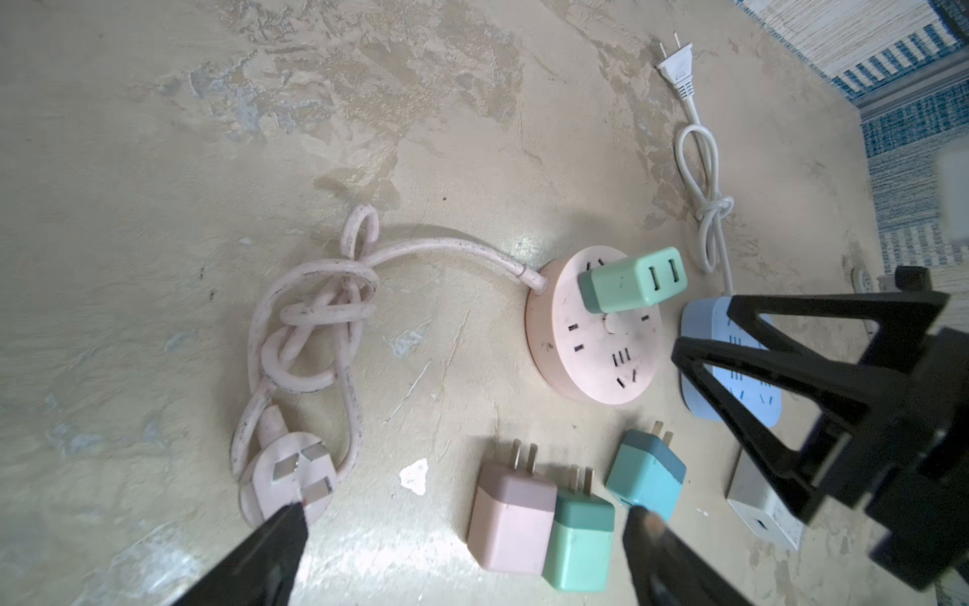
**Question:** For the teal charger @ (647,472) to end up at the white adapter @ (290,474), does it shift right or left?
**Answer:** Left.

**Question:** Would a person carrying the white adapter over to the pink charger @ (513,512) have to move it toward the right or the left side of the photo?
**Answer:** Right.

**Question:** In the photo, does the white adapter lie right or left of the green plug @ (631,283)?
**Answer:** Left.

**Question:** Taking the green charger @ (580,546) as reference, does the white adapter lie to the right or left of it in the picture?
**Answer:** Left.

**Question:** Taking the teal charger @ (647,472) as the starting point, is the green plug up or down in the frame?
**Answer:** Up.

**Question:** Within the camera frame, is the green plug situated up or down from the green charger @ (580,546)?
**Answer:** Up.

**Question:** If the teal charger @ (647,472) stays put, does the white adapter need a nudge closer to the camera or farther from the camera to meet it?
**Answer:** Farther.

